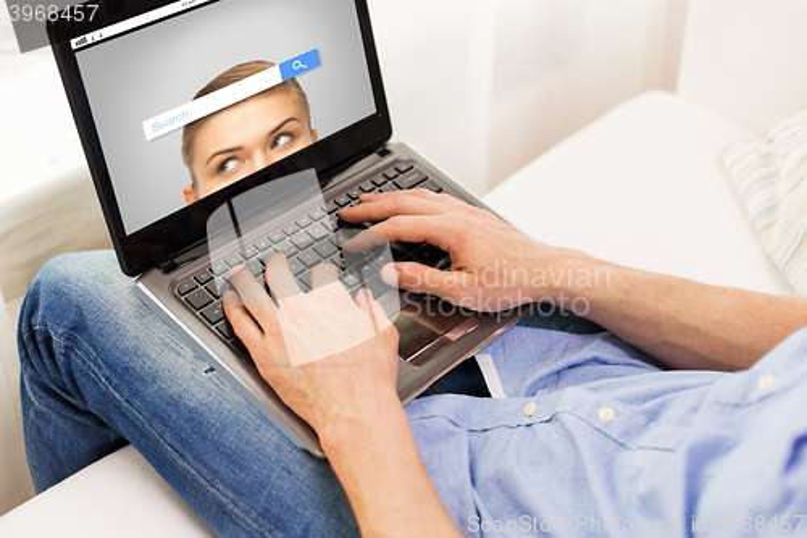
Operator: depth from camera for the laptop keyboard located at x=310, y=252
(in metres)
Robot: 1.12 m
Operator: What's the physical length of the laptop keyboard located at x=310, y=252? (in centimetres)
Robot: 31 cm
